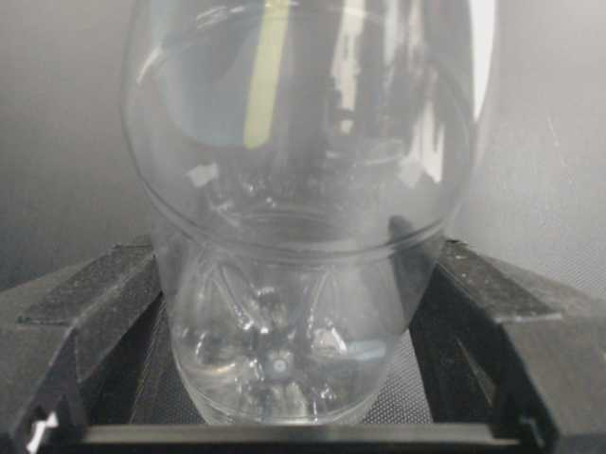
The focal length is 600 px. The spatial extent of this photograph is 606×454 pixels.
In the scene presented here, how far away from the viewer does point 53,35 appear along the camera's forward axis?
0.667ft

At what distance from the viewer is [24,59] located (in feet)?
0.645

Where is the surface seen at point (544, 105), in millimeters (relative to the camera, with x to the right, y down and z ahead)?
(83, -39, 197)

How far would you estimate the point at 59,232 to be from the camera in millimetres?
164

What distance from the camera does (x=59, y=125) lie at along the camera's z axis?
0.184 m

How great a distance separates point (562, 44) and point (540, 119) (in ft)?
0.130

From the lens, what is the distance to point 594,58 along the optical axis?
21.1 centimetres

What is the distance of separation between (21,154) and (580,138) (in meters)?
0.172

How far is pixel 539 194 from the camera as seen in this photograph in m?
0.178

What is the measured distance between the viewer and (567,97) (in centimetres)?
20.0

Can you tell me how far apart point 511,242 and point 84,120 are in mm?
132

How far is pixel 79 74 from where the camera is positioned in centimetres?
19.6

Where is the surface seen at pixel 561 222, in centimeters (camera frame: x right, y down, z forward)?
(7.8, 0.0, 17.3)

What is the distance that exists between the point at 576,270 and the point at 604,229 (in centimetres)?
1.8

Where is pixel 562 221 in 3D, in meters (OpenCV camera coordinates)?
(0.078, 0.000, 0.173)

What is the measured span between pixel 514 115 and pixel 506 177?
0.026 metres

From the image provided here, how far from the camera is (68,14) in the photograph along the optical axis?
20.9 centimetres
